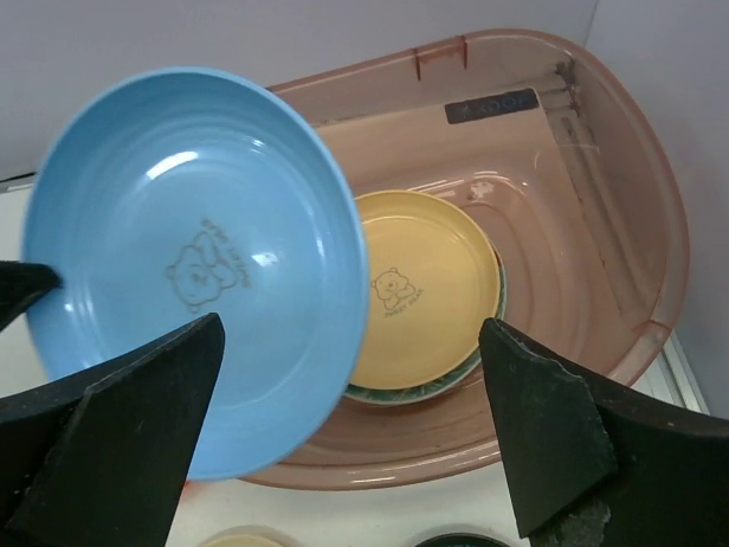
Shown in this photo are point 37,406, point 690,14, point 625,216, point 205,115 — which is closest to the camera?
point 37,406

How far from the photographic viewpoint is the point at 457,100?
22.49 inches

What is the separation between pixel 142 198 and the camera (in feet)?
0.83

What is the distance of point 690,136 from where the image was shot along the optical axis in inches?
15.14

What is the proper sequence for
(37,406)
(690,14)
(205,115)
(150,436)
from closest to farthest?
(37,406) < (150,436) < (205,115) < (690,14)

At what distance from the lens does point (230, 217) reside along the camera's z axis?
0.24 metres

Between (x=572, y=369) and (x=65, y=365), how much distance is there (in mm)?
258

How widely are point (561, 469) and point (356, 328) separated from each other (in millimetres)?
122

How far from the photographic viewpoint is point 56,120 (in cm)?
59.0

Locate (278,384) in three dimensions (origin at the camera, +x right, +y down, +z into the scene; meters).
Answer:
(-0.042, 0.054, 0.228)

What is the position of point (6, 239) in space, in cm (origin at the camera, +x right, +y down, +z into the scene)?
(-46.4, -4.4, 60.0)

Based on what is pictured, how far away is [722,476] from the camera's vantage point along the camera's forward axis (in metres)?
0.05

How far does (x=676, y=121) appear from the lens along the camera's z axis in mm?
401

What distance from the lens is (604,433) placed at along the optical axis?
7.2 cm

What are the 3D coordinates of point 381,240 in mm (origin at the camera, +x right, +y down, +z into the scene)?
(17, -33, 467)

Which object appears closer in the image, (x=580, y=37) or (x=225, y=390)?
(x=225, y=390)

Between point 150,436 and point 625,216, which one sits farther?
point 625,216

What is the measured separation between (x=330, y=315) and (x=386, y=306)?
0.737ft

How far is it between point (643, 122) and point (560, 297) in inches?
6.90

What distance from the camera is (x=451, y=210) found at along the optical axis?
44.6 cm

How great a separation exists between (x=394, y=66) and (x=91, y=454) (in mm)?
398

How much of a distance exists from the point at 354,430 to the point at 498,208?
0.893ft

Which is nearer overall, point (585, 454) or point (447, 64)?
point (585, 454)
